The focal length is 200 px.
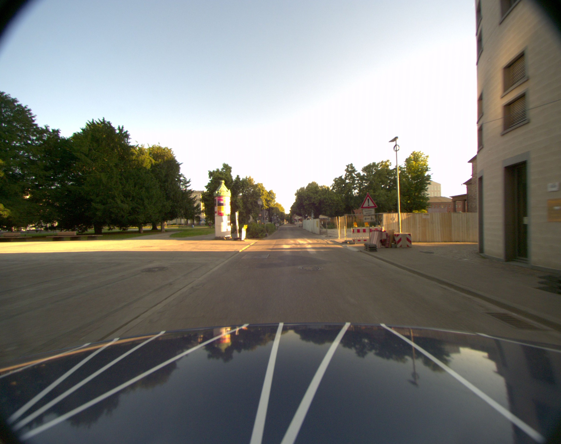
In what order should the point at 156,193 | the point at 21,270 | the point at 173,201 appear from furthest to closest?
the point at 173,201 → the point at 156,193 → the point at 21,270

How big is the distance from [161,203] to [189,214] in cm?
635

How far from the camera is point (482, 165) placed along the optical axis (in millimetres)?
7556

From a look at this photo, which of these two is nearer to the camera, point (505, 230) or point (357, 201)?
point (505, 230)

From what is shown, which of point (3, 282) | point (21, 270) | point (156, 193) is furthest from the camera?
point (156, 193)

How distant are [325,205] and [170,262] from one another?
36754 mm

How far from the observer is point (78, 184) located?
25.6 meters

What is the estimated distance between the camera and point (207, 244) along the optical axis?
14338 mm

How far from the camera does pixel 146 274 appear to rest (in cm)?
639

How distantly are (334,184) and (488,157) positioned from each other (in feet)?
168

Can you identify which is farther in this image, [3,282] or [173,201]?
[173,201]

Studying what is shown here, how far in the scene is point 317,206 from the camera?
51.7m

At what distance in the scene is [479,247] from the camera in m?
8.05

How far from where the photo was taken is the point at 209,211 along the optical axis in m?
37.4

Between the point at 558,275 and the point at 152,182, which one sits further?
the point at 152,182

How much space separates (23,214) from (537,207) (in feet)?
119

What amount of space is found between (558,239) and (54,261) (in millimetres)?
17352

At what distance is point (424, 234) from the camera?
44.0 ft

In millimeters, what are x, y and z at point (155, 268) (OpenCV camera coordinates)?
(-4707, 1639, 7348)

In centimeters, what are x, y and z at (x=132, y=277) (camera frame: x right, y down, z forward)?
(-457, 163, 604)

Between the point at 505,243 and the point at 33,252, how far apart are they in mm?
22052

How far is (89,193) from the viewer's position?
22.2m

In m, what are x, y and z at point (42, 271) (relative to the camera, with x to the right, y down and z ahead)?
(-8.30, 1.63, 6.83)
